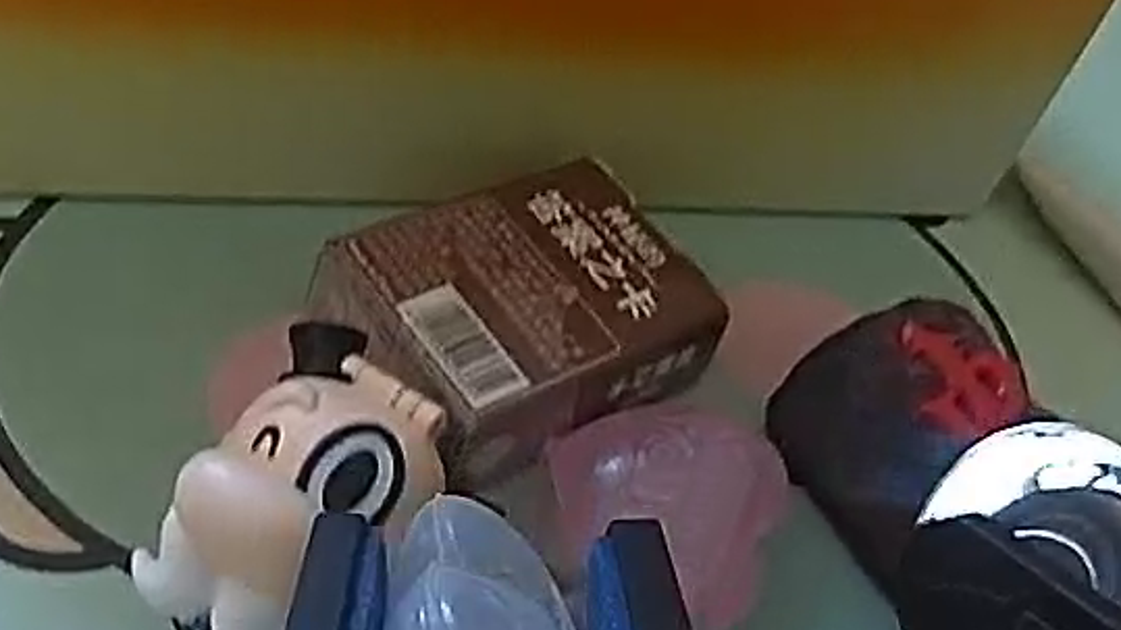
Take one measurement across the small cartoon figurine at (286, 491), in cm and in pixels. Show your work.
Real size ≈ 4.1 cm
Opposite edges: (167, 614), (396, 378)
Size in the image = √((396 - 167)² + (614 - 378)²) = 329 px
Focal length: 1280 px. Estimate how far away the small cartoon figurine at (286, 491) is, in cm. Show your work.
Depth = focal length · real size / size in the image = 1280 · 4.1 / 329 = 16.0 cm
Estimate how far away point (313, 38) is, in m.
0.195
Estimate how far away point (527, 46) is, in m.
0.207
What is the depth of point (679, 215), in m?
0.250
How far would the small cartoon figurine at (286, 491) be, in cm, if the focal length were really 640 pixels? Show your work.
Depth = focal length · real size / size in the image = 640 · 4.1 / 329 = 8.0 cm
